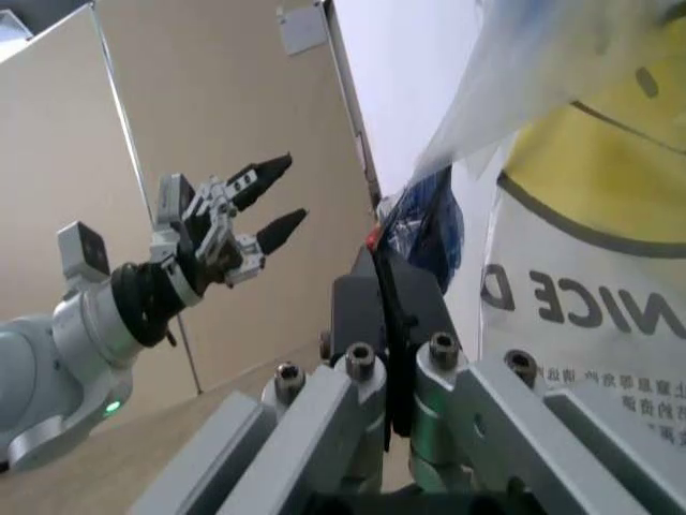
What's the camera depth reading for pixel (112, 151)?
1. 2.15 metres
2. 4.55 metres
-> 1
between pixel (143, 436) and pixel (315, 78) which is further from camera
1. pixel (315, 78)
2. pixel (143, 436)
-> 1
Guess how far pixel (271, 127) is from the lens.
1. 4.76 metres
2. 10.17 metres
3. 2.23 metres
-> 3
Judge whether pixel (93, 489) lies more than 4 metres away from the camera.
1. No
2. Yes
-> 1
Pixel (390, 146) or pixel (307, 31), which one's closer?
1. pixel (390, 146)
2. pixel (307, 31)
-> 1
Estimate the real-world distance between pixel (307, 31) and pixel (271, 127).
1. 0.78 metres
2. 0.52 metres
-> 2
